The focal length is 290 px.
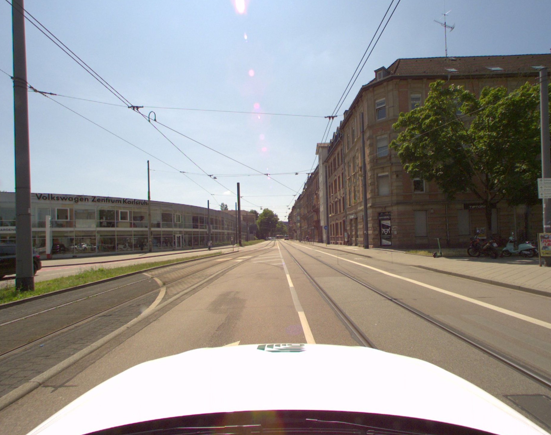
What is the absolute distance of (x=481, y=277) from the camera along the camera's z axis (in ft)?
29.9

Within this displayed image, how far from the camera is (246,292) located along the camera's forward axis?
313 inches

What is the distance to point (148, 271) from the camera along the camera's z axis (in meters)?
14.0

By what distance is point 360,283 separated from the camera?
30.0 ft

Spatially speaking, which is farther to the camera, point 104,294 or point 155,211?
point 155,211

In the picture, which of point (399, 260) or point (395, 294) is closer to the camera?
point (395, 294)

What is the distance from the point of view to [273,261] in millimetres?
18341

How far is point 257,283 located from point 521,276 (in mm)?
8365

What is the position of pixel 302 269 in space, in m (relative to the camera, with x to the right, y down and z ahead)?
(1.25, 2.37, 13.25)

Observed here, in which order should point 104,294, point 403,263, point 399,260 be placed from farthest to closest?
point 399,260, point 403,263, point 104,294

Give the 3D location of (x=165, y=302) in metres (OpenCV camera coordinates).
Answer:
(-2.55, 1.96, 6.65)

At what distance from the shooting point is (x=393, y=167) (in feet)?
87.1

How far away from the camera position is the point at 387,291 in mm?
7665

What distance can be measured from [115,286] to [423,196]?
2522cm

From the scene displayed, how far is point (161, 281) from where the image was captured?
10.7m

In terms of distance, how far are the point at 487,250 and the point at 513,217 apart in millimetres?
14412

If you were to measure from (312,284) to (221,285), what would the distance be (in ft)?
9.63

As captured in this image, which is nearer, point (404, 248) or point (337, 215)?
point (404, 248)

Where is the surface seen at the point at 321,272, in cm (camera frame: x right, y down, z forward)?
(193, 228, 1203)

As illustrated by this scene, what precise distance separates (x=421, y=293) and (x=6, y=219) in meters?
45.5

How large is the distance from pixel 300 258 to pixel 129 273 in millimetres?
11052

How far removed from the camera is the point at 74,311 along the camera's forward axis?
6.27m

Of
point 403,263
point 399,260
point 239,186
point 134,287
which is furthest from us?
point 239,186
